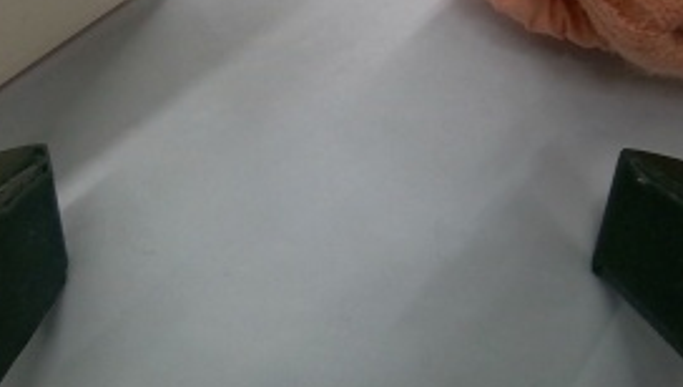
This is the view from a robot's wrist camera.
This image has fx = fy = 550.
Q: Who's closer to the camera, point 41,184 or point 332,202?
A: point 41,184
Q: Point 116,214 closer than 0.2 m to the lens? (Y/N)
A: Y
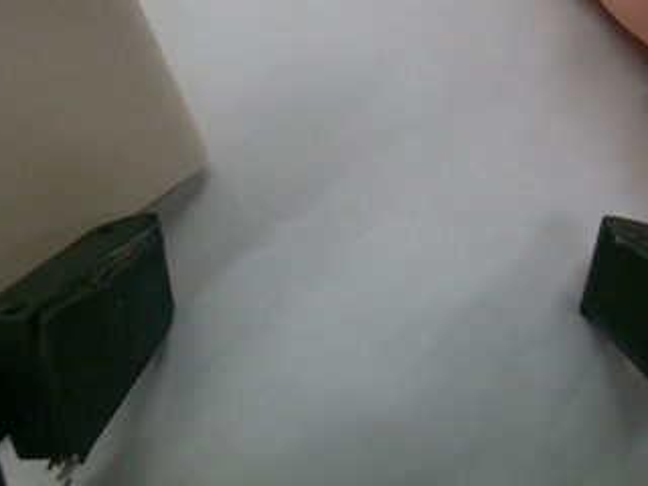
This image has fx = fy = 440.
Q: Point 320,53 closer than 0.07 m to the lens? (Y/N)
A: N
